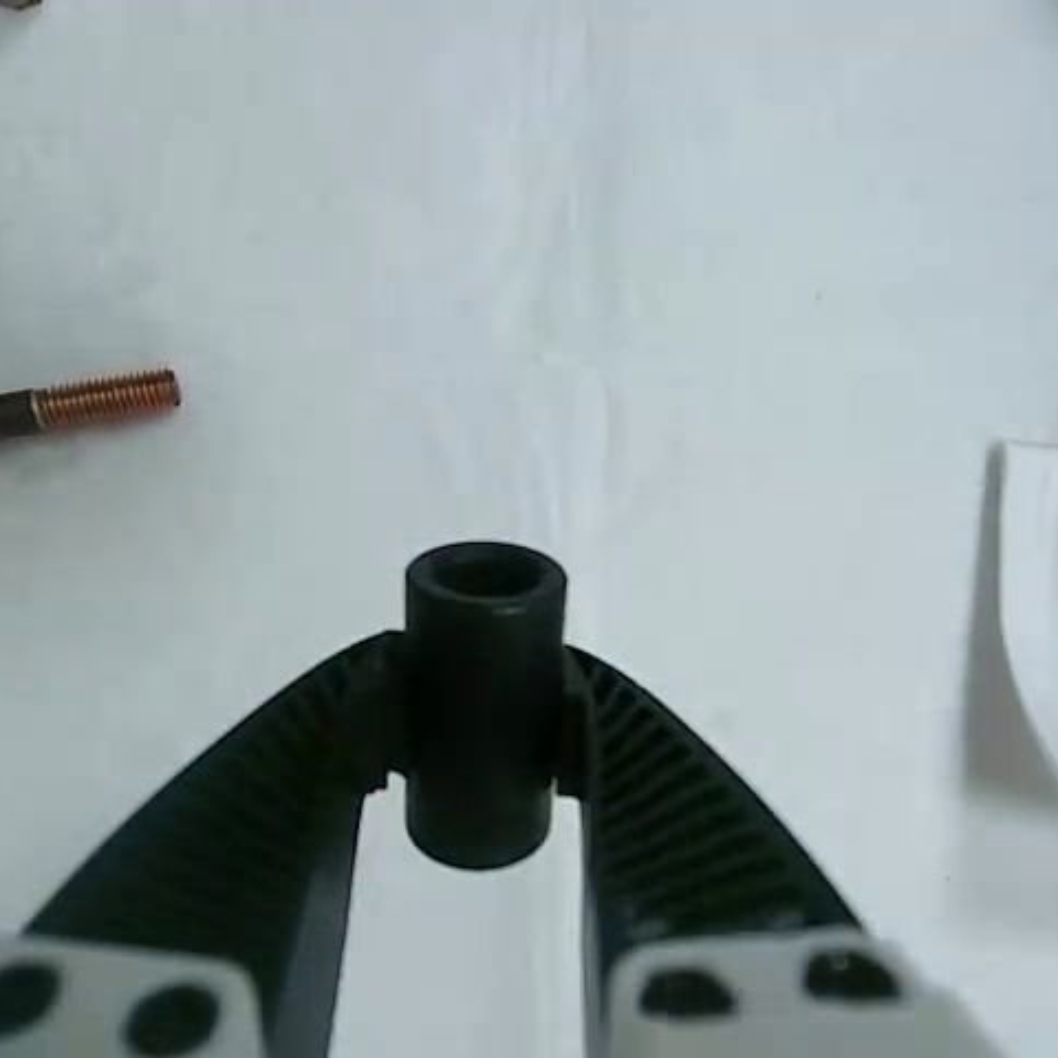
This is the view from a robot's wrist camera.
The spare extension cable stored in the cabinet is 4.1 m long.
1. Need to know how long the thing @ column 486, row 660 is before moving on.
Roughly 1.7 inches at its longest.
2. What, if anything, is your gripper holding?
My gripper is holding a black hollow cylinder between its two fingers.
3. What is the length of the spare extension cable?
4.1 m
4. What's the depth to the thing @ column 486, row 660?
Approximately 4.6 inches.
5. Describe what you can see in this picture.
Two black ribbed gripper fingers hold a dark hollow cylinder above a white surface, with a copper-coloured threaded rod at the left and a white curved object at the right edge.
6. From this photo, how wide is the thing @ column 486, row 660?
About 0.8 inches across.
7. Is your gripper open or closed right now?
It is partly open, with its fingers closed around an object.
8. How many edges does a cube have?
12 edges
